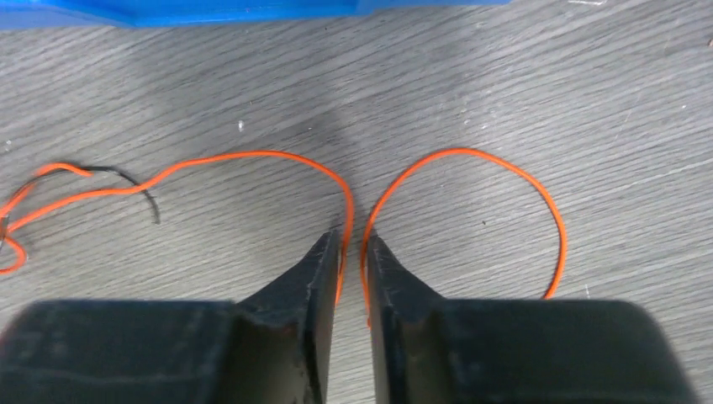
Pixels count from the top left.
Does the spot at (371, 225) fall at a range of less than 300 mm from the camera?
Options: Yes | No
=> Yes
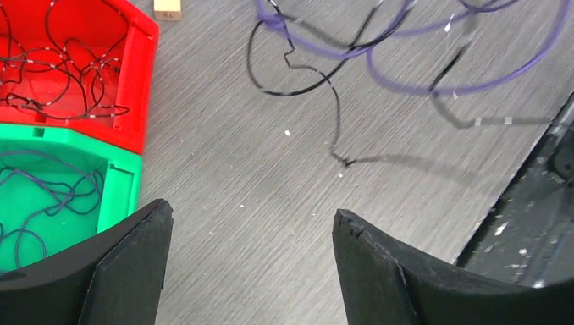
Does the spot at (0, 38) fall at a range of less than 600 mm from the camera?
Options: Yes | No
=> Yes
